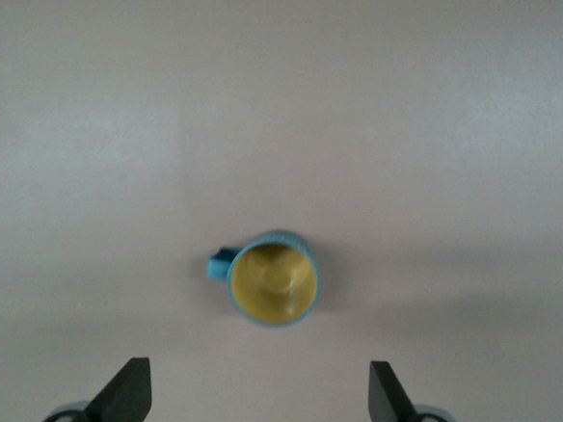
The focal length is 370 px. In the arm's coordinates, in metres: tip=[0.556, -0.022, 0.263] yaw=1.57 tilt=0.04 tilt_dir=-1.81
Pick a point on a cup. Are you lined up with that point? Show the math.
Cup: at (271, 275)
Going straight down, the gripper lands at: (284, 260)
Error right in the picture ~ -0.015 m
Error up in the picture ~ -0.016 m
Picture right, in the arm's axes = (cos(yaw), sin(yaw)) = (cos(1.57), sin(1.57)) = (0.001, 1.000)
Picture up, in the arm's axes = (-sin(yaw), cos(yaw)) = (-1.000, 0.001)
Move = error right * picture right + error up * picture up = -0.015 * (0.001, 1.000) + (-0.016) * (-1.000, 0.001) = (0.016, -0.015) m
New position = tip + move = (0.556, -0.022) + (0.016, -0.015) = (0.572, -0.037) m
Distance to move = sqrt(0.016**2 + (-0.015)**2) = 0.022 m
Lined up (within 0.02 m)? 0.022 >= 0.02, so no
